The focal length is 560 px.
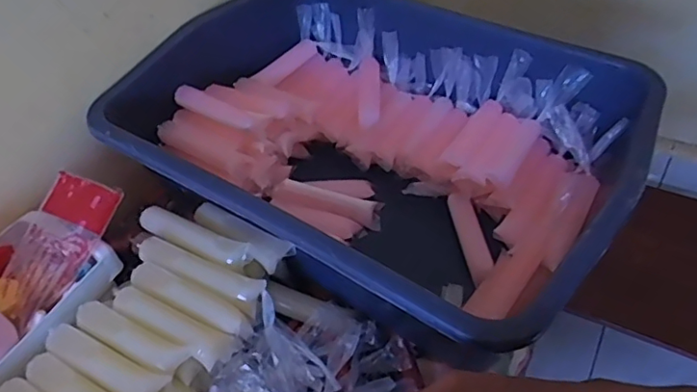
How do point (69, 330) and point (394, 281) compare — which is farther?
point (69, 330)

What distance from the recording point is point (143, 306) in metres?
0.477

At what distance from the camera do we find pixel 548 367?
2.986 ft

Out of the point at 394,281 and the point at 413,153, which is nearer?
the point at 394,281

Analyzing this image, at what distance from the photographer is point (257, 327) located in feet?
1.626

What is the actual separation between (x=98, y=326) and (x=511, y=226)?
38.9 cm

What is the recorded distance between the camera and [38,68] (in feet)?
1.763

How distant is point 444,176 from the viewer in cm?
61.0

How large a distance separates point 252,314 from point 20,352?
18.2 cm

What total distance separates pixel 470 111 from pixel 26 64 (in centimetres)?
46.7

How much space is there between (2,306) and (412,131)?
1.441ft

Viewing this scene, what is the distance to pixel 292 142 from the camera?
0.672 m

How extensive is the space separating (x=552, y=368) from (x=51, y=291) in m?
0.745

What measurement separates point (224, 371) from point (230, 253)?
4.03 inches

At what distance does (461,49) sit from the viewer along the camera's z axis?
63.5 cm

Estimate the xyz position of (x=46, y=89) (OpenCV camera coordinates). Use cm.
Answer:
(-29.2, -10.4, 54.8)

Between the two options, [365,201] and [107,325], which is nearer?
[107,325]

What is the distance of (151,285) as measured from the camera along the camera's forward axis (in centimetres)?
49.0

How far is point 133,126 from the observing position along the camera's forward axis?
0.603 m

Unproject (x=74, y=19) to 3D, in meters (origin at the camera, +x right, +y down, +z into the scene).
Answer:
(-0.264, -0.170, 0.544)

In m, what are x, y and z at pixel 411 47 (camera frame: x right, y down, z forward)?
(0.076, -0.179, 0.670)

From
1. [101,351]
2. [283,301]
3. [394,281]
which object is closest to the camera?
[394,281]

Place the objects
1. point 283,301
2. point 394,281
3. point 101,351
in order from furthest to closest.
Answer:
point 283,301 > point 101,351 > point 394,281
